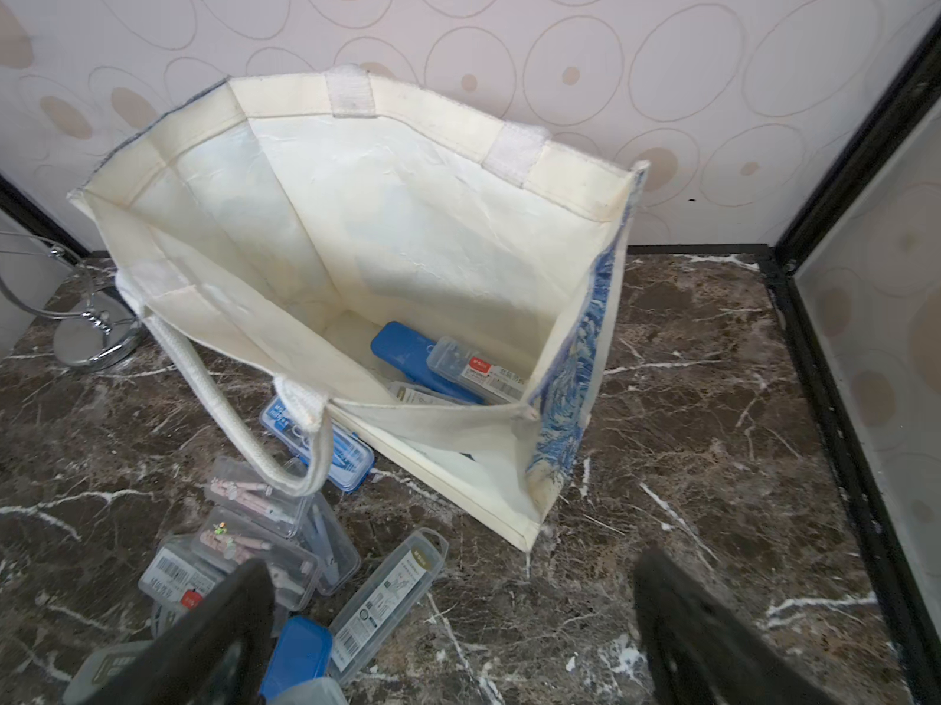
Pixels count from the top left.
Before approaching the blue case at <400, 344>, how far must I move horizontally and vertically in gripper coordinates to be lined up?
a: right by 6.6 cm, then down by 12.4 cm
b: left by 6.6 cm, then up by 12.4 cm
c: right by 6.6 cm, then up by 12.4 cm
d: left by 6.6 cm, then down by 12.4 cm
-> d
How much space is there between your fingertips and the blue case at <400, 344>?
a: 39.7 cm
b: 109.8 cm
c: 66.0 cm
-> a
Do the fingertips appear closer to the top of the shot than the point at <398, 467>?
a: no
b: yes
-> a
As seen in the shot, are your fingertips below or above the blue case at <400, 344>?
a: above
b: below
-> b
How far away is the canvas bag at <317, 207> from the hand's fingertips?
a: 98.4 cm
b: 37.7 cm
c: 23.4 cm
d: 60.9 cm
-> b
